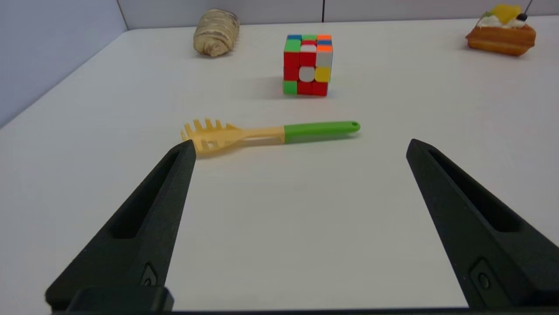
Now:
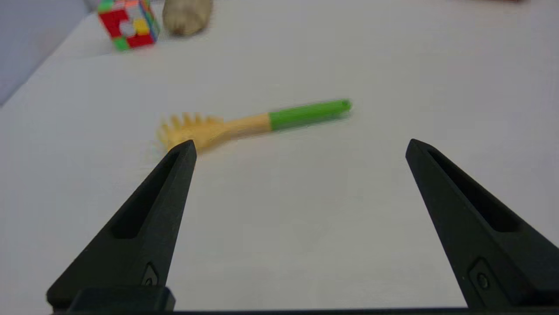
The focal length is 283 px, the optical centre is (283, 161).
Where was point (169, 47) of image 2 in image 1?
[196, 64]
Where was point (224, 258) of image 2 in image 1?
[231, 249]
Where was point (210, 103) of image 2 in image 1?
[229, 114]
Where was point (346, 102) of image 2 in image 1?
[355, 123]
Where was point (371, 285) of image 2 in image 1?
[370, 285]
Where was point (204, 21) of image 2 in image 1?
[231, 45]
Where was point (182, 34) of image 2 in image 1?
[210, 54]
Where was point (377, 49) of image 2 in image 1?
[386, 83]
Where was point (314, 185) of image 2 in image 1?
[321, 192]
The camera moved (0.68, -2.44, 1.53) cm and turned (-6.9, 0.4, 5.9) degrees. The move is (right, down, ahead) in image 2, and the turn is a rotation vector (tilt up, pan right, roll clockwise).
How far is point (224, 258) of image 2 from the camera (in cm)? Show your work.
Match in image 1: (231, 249)
Lens distortion: small
Corrected for the turn = (231, 249) rotated by (6.9, -0.4, -5.9) degrees = (238, 218)
Disparity in y = 218 - 258 = -40 px
Pixels from centre = 218 - 161 = 57 px
Depth = (focal length · move down - pixels from centre · move ahead) / disparity = (283 · (-2.44) - 57 · 1.53) / (-40) = (-690.52 - 87.21) / (-40) = -777.73 / (-40) = 19.4 cm
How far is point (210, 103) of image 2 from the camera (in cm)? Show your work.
Match in image 1: (229, 114)
Lens distortion: small
Corrected for the turn = (229, 114) rotated by (6.9, -0.4, -5.9) degrees = (219, 84)
Disparity in y = 84 - 103 = -19 px
Pixels from centre = 84 - 161 = -77 px
Depth = (focal length · move down - pixels from centre · move ahead) / disparity = (283 · (-2.44) - (-77) · 1.53) / (-19) = (-690.52 - (-117.81)) / (-19) = -572.71 / (-19) = 30.1 cm
